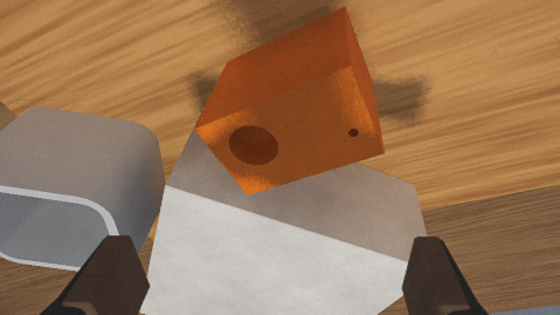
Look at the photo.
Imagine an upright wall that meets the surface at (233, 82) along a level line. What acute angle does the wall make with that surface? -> ~0°
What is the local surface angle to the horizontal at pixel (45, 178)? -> ~90°
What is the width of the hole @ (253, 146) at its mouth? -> ~2.5 centimetres
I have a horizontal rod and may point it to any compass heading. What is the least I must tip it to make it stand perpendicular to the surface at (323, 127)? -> ~90°
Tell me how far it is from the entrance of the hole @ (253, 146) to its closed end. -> ~1.5 centimetres
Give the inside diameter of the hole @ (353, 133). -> ~0.5 centimetres
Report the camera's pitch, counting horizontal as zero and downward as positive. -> ~49°
